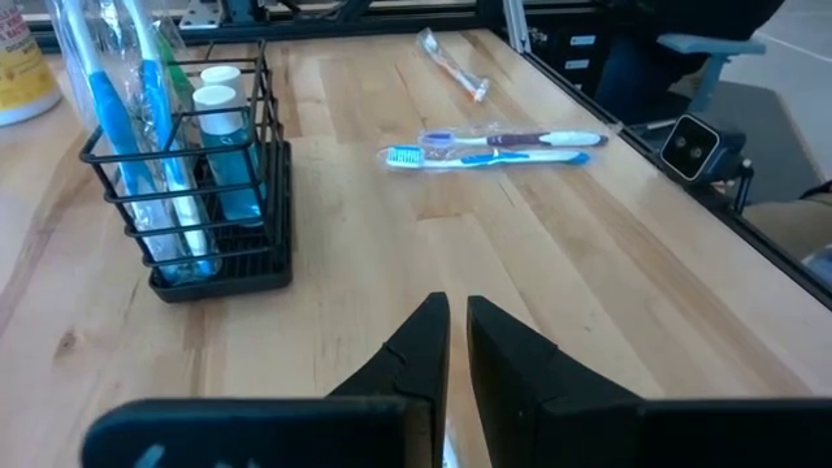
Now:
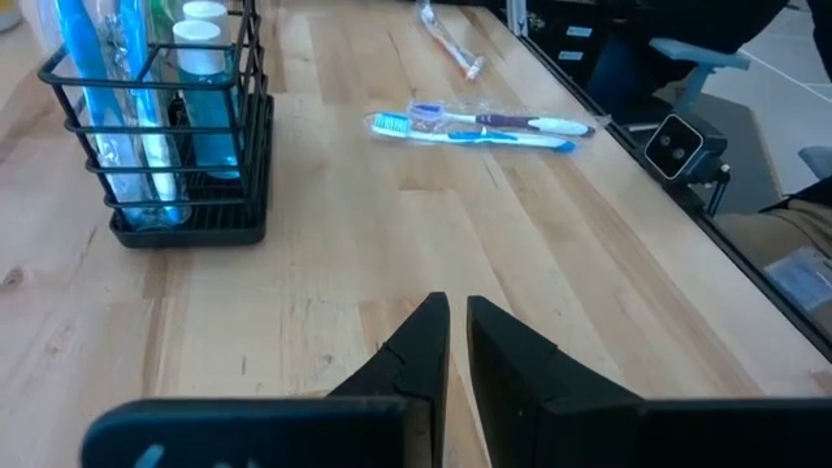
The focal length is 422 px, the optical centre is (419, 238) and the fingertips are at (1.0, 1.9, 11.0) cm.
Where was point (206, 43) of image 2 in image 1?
[223, 107]
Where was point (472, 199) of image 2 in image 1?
[490, 222]
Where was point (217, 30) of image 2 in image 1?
[232, 92]
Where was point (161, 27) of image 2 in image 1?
[183, 97]
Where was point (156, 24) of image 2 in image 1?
[178, 92]
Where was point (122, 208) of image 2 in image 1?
[159, 266]
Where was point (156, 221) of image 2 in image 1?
[190, 275]
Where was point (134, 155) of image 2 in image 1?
[166, 216]
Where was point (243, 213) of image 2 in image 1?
[270, 259]
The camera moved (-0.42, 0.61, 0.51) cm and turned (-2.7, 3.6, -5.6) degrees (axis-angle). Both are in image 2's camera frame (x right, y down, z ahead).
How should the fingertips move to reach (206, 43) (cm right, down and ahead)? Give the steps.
In image 1: (223, 107)
Lens distortion: small
Without the rotation = (223, 107) rotated by (2.7, -3.6, 5.6) degrees = (202, 59)
Shift in y = 59 - 43 = 16 px
Pixels from centre = 59 - 238 = -179 px
Depth = (focal length * move down - pixels from centre * move ahead) / shift = (422 * 0.61 - (-179) * 0.51) / 16 = (257.42 - (-91.29)) / 16 = 348.71 / 16 = 21.8 cm
Right of the camera: about -11.2 cm
Down from the camera: about -10.2 cm
Offset = (right, down, depth) - fingertips = (-11.2, -10.2, 21.8) - (1.0, 1.9, 11.0) = (-12.2, -12.1, 10.8) cm
Is that point where the fingertips would close? no
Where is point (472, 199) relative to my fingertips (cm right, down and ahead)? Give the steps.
In image 1: (490, 222)
Lens distortion: small
Without the rotation = (490, 222) rotated by (2.7, -3.6, 5.6) degrees = (465, 208)
Shift in y = 208 - 199 = 9 px, too small to triangulate
Depth: about 31.1 cm
Right of the camera = (x - centre x) * depth / focal length = (472 - 419) * 31.1 / 422 = 3.9 cm
Down from the camera = (y - centre y) * depth / focal length = (199 - 238) * 31.1 / 422 = -2.9 cm
Offset = (right, down, depth) - fingertips = (3.9, -2.9, 31.1) - (1.0, 1.9, 11.0) = (2.9, -4.8, 20.1) cm
Is that point where the fingertips would close? no
